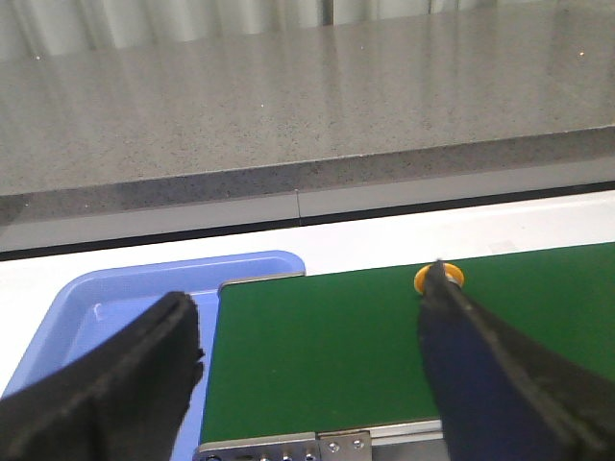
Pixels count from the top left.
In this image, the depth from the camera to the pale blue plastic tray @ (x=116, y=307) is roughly 52 cm.
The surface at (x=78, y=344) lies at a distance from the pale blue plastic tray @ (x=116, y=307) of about 5 cm.
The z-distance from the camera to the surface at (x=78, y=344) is 48 cm.
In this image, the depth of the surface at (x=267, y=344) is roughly 37 cm.
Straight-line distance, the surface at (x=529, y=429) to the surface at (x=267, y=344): 32 cm.
